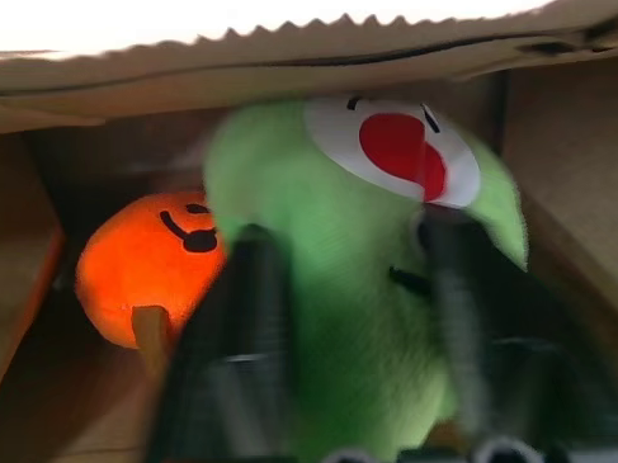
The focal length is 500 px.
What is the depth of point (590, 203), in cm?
16.9
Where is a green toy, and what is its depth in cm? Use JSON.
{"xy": [335, 173], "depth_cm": 10.2}
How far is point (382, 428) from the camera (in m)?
0.084
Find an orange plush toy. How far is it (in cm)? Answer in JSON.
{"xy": [149, 264], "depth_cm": 15.8}
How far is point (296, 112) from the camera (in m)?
0.124
